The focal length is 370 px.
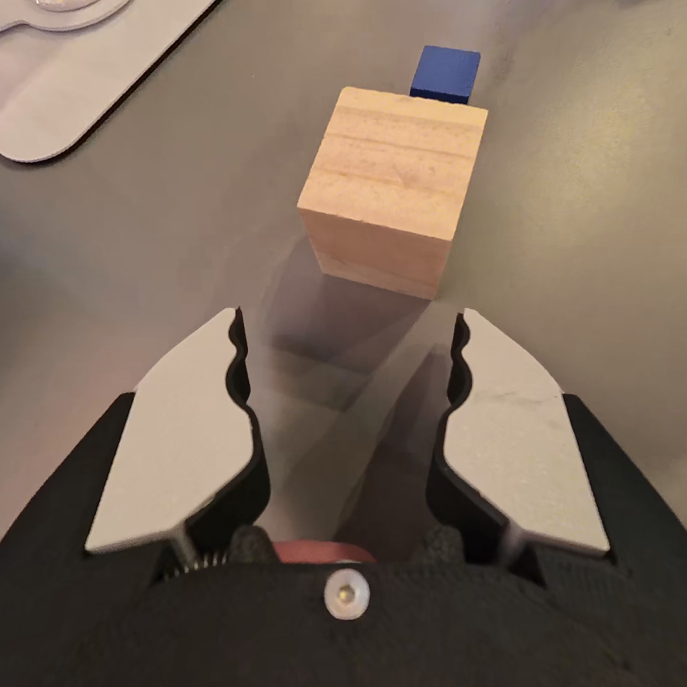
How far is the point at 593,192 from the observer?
0.531 ft

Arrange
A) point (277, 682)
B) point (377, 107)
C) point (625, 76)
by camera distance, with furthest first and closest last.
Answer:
point (625, 76) → point (377, 107) → point (277, 682)

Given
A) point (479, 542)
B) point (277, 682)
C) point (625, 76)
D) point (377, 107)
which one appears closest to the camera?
point (277, 682)

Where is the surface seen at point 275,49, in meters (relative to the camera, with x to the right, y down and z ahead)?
(-0.038, -0.163, 0.203)

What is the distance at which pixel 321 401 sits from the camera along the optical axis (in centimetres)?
15.2

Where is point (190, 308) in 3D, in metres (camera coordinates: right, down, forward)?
(-0.070, -0.016, 0.169)

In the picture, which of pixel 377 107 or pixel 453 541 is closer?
pixel 453 541

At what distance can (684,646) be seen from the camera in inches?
1.87

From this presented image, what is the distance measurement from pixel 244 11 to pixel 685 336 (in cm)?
28.0

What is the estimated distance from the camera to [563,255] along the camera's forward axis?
156 millimetres

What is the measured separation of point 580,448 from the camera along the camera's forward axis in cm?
7.4

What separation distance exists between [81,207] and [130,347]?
84mm

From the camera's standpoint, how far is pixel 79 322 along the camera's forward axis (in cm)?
17.3

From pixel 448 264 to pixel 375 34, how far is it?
0.142 metres

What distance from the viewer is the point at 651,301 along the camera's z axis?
5.80 inches

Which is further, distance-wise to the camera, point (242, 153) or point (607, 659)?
point (242, 153)

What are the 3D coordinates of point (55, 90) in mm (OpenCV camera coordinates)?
(-162, -142, 207)

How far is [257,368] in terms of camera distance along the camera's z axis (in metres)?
0.159

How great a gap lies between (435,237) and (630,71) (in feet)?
0.541

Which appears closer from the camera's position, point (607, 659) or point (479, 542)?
point (607, 659)

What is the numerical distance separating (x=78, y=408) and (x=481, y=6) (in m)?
0.285

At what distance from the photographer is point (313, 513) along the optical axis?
0.465 ft

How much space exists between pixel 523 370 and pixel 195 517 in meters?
0.081
